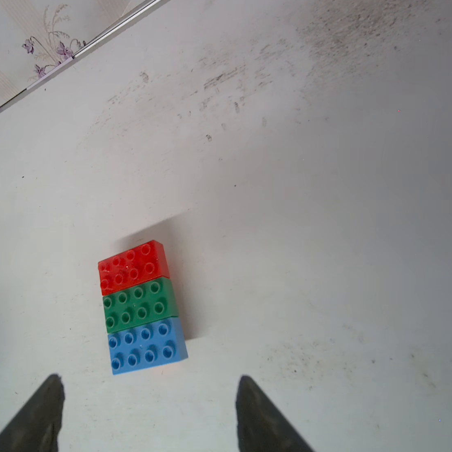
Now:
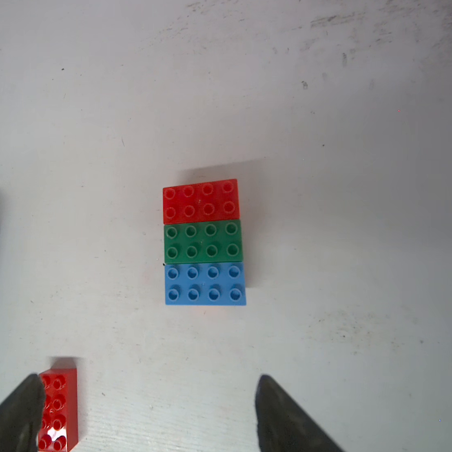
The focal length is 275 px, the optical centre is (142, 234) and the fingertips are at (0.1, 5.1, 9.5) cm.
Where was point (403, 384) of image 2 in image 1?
[368, 413]
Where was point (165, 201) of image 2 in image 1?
[100, 274]
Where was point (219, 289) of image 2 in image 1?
[154, 349]
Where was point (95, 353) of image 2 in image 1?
[73, 436]
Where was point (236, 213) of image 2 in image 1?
[157, 272]
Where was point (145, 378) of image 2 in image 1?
out of view
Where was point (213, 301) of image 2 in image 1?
[150, 363]
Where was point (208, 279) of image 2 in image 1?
[143, 341]
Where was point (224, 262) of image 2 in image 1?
[154, 321]
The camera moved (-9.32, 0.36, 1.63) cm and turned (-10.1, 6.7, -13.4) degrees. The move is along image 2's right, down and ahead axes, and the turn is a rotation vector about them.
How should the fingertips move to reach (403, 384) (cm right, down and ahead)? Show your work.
Match in image 1: (368, 413)
Lens distortion: small
With the camera's turn undone = (368, 413) rotated by (10.1, -6.7, 13.4) degrees = (267, 376)
Disparity in x = 267 - 403 = -136 px
Pixels from centre = 267 - 142 = 125 px
Depth = (focal length * move right - pixels from centre * move ahead) / disparity = (275 * (-9.32) - 125 * 1.63) / (-136) = (-2563 - 203.75) / (-136) = -2766.75 / (-136) = 20.3 cm
Right of the camera ~ 19.4 cm
Down from the camera ~ 10.4 cm
From the fingertips = (right, down, depth) - fingertips = (19.4, 10.4, 20.3) - (0.1, 5.1, 9.5) = (19.3, 5.3, 10.8) cm
Is that point where the fingertips would close? no
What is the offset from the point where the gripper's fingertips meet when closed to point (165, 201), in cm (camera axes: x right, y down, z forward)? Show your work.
Match in image 1: (100, 274)
Lens distortion: small
With the camera's turn undone = (100, 274) rotated by (10.1, -6.7, 13.4) degrees = (64, 211)
Disparity in x = 64 - 165 = -101 px
Pixels from centre = 64 - 142 = -78 px
Depth = (focal length * move right - pixels from centre * move ahead) / disparity = (275 * (-9.32) - (-78) * 1.63) / (-101) = (-2563 - (-127.14)) / (-101) = -2435.86 / (-101) = 24.1 cm
Right of the camera ~ 2.0 cm
Down from the camera ~ -2.7 cm
From the fingertips = (right, down, depth) - fingertips = (2.0, -2.7, 24.1) - (0.1, 5.1, 9.5) = (1.9, -7.8, 14.6) cm
Is that point where the fingertips would close? no
